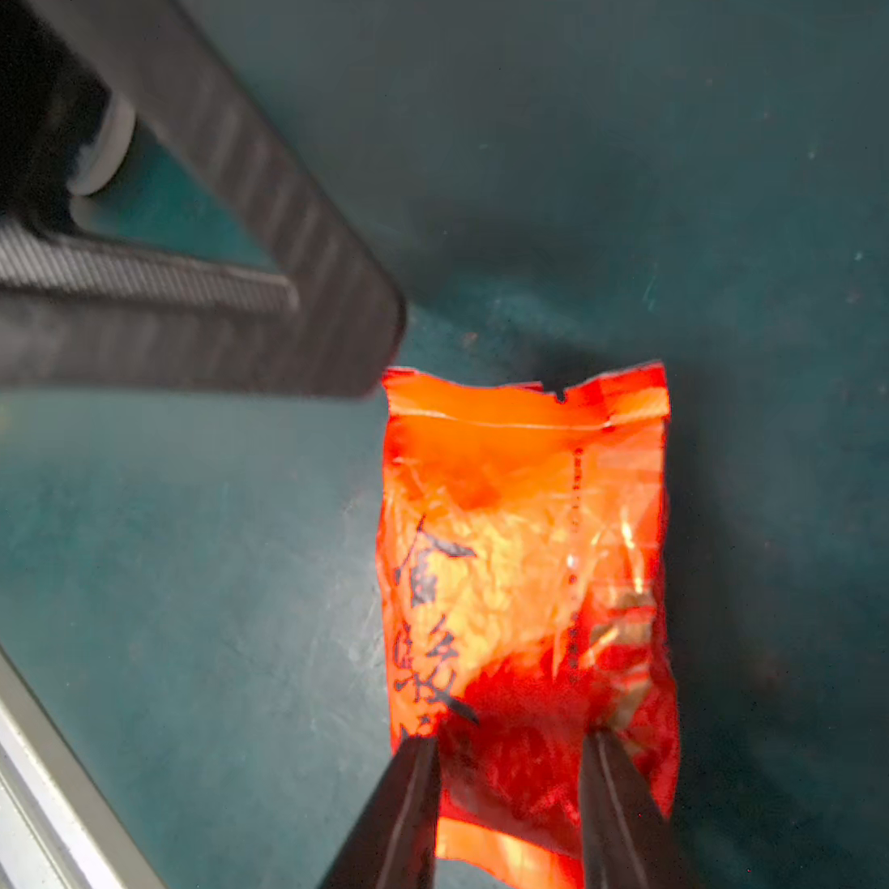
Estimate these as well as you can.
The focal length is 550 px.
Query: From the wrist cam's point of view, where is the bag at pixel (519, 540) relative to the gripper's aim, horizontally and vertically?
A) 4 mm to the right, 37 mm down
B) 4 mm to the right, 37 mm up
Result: B
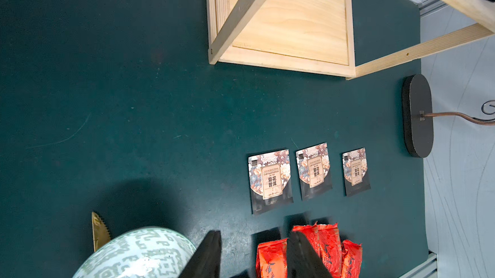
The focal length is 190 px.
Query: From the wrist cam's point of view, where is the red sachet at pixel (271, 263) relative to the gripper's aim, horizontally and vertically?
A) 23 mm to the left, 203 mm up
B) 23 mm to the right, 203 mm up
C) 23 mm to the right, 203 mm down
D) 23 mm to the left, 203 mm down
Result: C
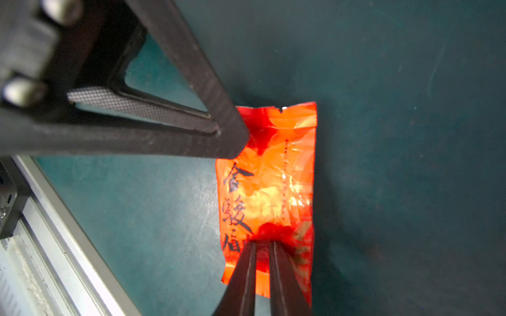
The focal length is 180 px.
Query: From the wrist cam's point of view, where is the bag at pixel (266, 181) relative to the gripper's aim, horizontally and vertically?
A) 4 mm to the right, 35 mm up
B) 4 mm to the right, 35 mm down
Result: A
